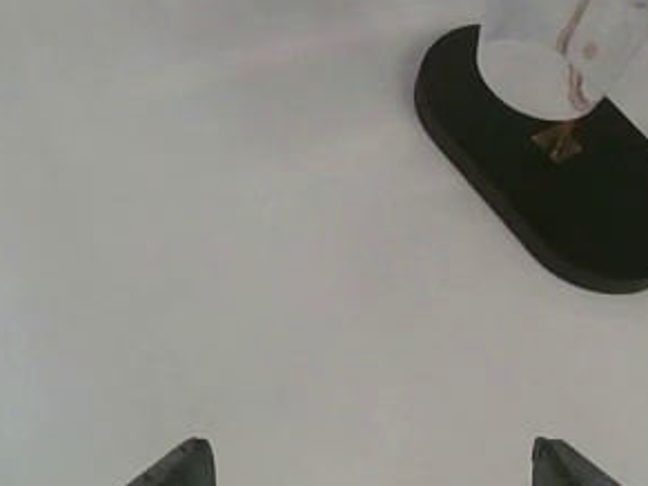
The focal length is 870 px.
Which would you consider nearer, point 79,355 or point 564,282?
point 79,355

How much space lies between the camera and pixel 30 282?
48.4 cm

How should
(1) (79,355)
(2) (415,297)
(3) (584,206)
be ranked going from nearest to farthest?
(1) (79,355)
(2) (415,297)
(3) (584,206)

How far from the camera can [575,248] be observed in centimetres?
51.9

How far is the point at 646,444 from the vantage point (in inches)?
18.39

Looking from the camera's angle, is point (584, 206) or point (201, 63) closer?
point (584, 206)

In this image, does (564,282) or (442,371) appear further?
(564,282)

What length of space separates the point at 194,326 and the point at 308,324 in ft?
0.20

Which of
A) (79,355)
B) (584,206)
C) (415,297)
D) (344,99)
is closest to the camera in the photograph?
(79,355)

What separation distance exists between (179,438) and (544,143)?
29.6 cm

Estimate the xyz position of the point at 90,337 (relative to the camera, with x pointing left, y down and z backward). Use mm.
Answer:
(124, 51, -469)

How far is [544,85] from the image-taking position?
372mm

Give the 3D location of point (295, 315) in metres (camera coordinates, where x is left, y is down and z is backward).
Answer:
(0.016, 0.041, -0.490)

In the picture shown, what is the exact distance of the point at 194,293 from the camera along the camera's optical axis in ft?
1.61

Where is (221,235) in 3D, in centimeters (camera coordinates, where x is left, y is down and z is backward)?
(5.9, -0.3, -51.4)

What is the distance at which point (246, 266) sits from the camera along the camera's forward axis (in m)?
0.50

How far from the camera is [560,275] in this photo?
1.714 ft

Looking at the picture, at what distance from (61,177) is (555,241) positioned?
0.968 ft

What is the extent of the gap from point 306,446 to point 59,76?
0.29 metres

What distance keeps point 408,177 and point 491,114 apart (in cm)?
7.2

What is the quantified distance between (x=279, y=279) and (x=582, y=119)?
0.774ft

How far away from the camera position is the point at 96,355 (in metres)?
0.46

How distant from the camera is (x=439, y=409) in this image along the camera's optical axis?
46.6 centimetres
